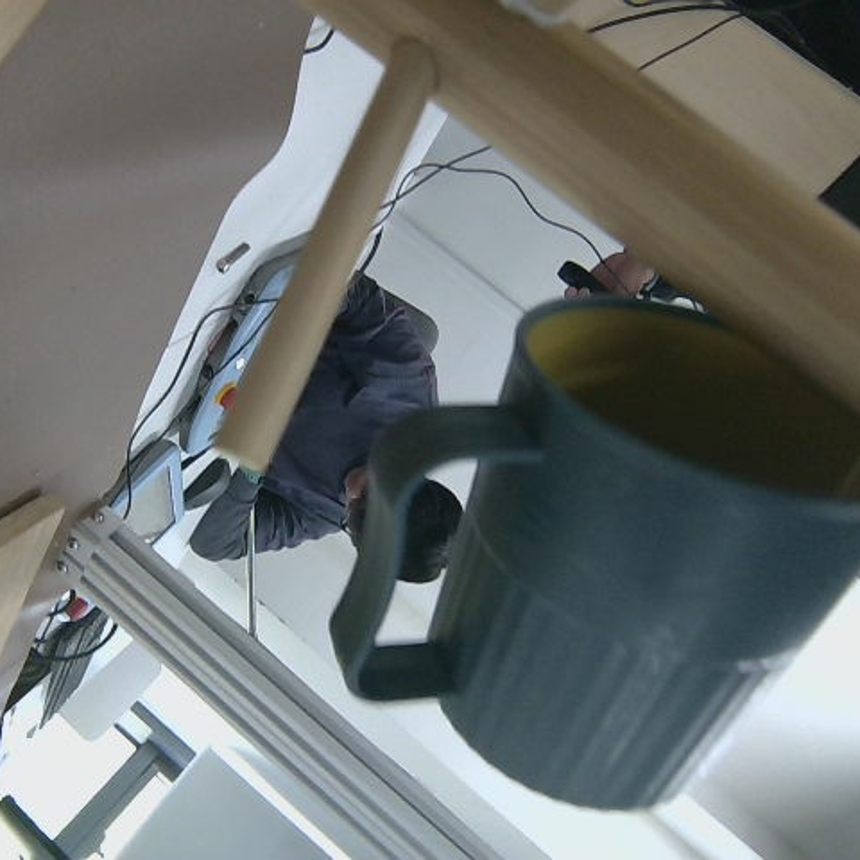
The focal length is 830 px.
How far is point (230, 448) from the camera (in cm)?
13.0
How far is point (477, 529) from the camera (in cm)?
18.1
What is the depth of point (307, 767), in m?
0.575
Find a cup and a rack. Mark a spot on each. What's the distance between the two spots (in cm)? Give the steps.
Cup: at (640, 592), depth ~ 15.2 cm
Rack: at (318, 269), depth ~ 13.7 cm
Gap in the image plane ~ 8.1 cm
Depth gap = 15.2 - 13.7 = 1.5 cm
Distance = sqrt(gap in the image plane**2 + depth gap**2) = sqrt(8.1**2 + 1.5**2) = 8.2 cm
